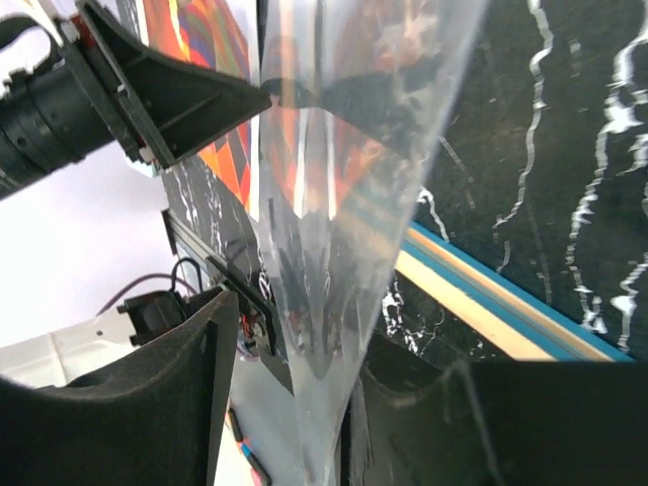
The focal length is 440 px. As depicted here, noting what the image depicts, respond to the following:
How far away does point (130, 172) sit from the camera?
2.448 ft

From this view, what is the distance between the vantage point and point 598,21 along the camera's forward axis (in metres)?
0.148

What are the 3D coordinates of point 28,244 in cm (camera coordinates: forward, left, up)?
(69.4, 48.8, -0.3)

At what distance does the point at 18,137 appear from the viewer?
0.254 meters

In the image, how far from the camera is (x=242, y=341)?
0.648 metres

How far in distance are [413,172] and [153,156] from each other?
161 mm

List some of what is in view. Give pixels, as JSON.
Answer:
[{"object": "tilted clear sheet", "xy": [347, 153]}]

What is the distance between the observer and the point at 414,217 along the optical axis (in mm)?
252

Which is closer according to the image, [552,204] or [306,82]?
[552,204]

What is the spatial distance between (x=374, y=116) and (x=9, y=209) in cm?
66.2

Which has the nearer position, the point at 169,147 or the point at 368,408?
the point at 368,408

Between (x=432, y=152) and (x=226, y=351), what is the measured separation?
151mm

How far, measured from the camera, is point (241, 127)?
399 mm

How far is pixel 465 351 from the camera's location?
0.254 m

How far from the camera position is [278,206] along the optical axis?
394 millimetres

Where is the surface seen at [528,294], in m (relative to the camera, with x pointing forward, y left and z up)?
(0.205, -0.093, -0.024)

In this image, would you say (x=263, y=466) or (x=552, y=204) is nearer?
(x=552, y=204)

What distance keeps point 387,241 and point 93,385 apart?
22.5cm
